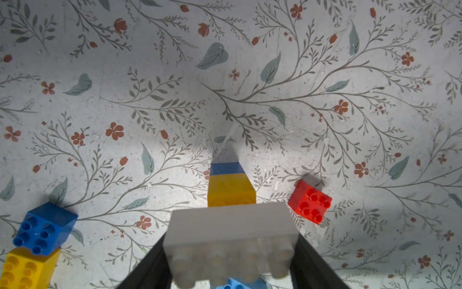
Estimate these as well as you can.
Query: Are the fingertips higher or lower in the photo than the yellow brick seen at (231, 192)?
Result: lower
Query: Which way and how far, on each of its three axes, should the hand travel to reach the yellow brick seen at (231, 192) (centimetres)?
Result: right 0.1cm; up 0.8cm; forward 2.6cm
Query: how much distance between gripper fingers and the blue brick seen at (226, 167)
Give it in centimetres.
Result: approximately 7.3cm
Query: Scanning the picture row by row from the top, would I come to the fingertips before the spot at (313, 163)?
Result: no
